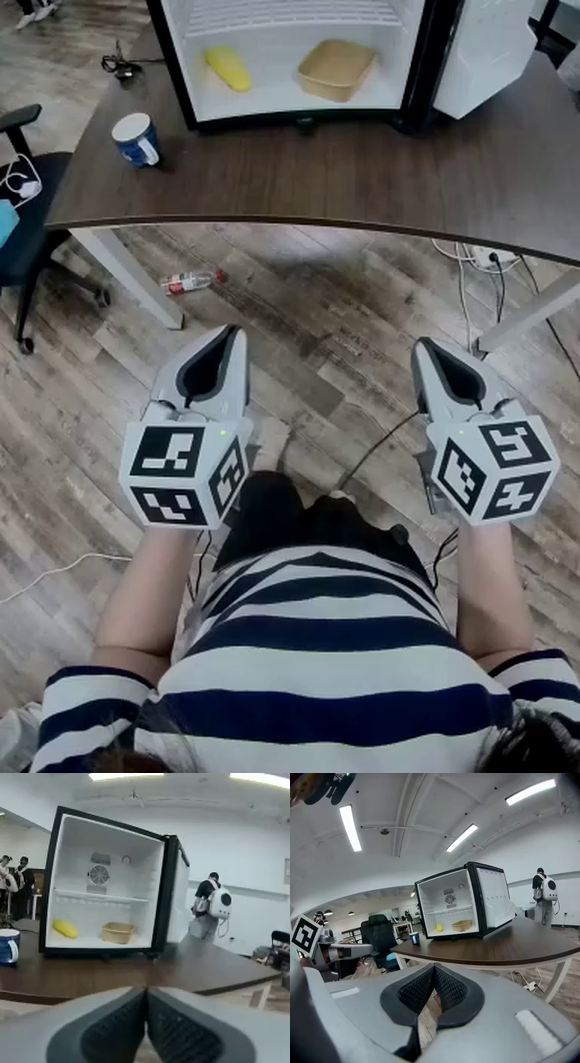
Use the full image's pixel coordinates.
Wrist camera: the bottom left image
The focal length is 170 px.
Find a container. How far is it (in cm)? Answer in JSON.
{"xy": [116, 934], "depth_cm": 61.2}
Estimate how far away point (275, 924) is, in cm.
313.8
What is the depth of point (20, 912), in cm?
327.9
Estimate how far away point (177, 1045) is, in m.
0.070
